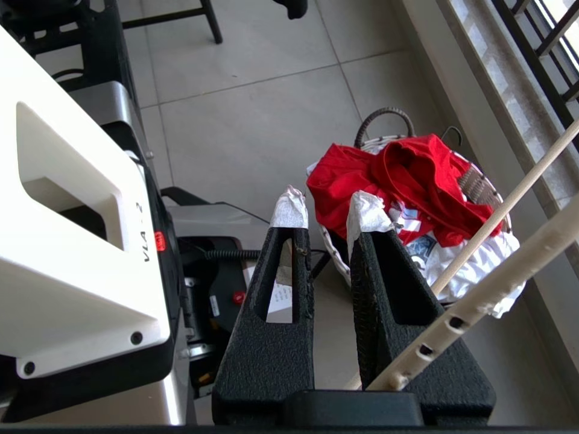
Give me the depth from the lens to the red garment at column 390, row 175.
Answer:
It's 29.5 in away.
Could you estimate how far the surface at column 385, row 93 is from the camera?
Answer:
Looks like 49.9 in.
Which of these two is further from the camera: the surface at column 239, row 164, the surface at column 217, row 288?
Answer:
The surface at column 239, row 164 is deeper.
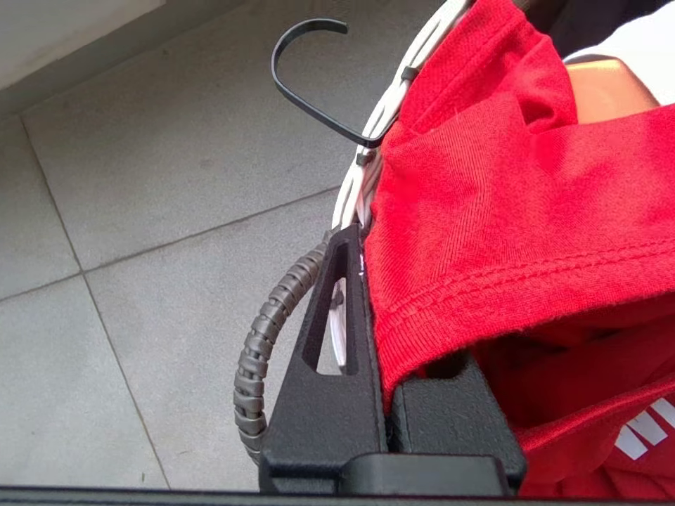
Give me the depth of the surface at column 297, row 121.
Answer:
It's 22.6 in away.
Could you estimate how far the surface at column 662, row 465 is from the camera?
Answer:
Looks like 6.8 in.
